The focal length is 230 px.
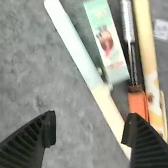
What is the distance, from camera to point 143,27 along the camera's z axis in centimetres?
16.8

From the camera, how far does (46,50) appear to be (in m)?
0.17

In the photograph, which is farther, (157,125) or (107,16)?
(157,125)

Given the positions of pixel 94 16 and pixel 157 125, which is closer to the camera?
pixel 94 16

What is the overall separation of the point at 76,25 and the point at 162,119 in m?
0.10

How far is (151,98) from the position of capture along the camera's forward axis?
18.0 centimetres

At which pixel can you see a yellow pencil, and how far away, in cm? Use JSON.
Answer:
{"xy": [146, 53], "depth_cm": 17.2}

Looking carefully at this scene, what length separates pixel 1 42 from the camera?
165 millimetres

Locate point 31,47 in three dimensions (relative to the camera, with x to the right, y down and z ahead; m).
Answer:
(-0.040, -0.028, 0.169)

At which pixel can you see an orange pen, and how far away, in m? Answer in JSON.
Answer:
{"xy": [129, 36], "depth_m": 0.167}

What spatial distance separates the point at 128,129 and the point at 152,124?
0.08 m

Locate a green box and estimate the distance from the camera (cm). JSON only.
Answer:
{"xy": [107, 38], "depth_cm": 15.8}

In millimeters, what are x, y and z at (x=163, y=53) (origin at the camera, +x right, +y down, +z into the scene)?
(64, -24, 183)

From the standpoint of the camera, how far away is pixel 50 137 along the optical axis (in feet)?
0.38

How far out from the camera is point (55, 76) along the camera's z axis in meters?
0.18

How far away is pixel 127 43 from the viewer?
169 mm

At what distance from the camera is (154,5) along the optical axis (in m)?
0.17

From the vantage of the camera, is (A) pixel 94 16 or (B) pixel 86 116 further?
(B) pixel 86 116

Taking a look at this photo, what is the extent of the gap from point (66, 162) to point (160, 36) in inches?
5.03
